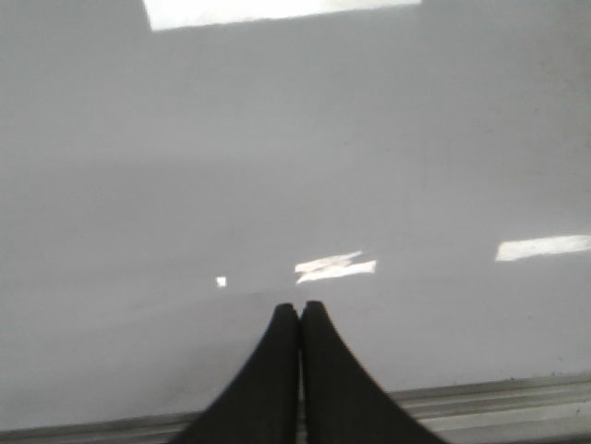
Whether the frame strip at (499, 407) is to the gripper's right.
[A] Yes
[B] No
A
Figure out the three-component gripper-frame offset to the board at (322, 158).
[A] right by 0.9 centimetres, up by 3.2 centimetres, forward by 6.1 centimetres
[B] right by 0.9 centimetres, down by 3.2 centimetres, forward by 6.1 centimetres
A
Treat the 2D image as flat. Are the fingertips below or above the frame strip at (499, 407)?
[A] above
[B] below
A
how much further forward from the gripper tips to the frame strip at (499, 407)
1.8 centimetres
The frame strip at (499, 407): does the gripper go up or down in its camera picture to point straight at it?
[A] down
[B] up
A
